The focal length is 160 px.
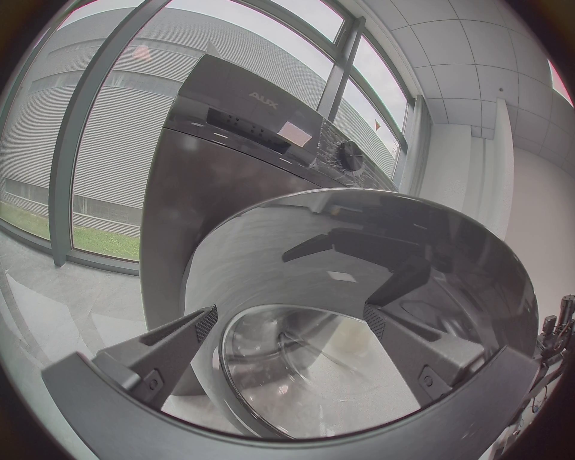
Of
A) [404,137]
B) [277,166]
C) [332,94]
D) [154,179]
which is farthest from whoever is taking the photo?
[404,137]

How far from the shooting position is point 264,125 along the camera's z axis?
0.590ft

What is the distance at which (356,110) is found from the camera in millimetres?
1138

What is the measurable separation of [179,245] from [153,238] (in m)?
0.037

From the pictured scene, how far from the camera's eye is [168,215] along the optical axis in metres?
0.171

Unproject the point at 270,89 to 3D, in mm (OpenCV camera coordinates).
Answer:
(-23, -200, 173)

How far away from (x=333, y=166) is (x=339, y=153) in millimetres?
31

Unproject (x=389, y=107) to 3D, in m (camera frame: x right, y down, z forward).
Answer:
(1.238, -1.483, 1.350)

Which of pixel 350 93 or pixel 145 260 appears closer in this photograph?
pixel 145 260

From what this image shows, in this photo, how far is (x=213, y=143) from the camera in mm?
168

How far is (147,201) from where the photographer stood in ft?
0.498

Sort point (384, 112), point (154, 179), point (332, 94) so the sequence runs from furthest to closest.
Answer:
point (384, 112) → point (332, 94) → point (154, 179)

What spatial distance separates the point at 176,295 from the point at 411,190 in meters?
2.393

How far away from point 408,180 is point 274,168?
216.4cm

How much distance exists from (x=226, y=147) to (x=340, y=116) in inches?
51.11

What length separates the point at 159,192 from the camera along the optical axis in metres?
0.156

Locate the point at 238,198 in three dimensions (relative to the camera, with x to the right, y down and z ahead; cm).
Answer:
(-6.6, -4.3, 20.8)

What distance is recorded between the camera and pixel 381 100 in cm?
116.9

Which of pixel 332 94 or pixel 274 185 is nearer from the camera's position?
pixel 274 185

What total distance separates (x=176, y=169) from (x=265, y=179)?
119 mm

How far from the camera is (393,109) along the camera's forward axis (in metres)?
1.413

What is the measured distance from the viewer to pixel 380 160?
151.9 cm

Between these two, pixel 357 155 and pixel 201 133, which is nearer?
pixel 201 133
